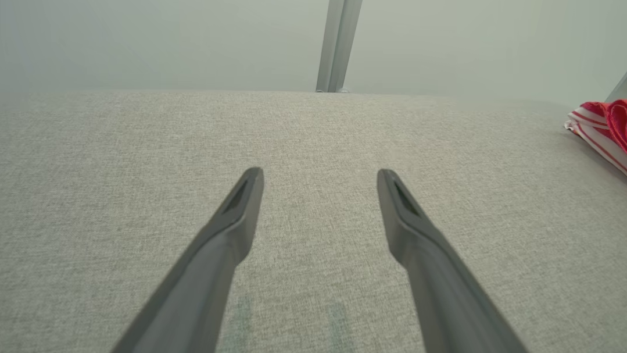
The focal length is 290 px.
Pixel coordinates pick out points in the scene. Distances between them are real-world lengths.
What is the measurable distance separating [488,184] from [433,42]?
0.554 meters

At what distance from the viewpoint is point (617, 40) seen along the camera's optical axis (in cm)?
78.1

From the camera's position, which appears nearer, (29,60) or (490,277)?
(490,277)

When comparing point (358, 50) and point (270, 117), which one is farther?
point (358, 50)

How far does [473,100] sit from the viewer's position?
438 millimetres

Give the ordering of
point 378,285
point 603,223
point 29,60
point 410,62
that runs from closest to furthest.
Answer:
point 378,285, point 603,223, point 29,60, point 410,62

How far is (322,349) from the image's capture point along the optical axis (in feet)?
0.445

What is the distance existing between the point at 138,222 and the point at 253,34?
1.654ft

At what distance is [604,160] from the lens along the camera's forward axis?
332 millimetres

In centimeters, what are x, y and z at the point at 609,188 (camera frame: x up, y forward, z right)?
(-1.2, 28.3, 30.5)

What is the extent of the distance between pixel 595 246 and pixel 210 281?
284mm

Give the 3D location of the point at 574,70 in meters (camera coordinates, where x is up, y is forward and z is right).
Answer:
(0.321, 0.822, 0.790)

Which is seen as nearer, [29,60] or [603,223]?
[603,223]

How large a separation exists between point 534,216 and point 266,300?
22.0cm

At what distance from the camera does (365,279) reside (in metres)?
0.164

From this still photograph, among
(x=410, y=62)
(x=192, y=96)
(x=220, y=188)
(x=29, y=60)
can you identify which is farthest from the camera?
(x=410, y=62)

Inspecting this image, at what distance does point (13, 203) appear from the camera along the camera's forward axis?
0.544 ft

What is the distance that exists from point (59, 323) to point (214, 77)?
56.0cm

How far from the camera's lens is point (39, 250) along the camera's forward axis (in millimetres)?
147

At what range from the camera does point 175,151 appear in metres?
0.224

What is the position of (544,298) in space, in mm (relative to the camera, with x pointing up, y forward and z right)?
(-75, 174, 142)

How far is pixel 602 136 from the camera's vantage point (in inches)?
12.65

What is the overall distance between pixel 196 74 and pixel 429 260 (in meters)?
0.630
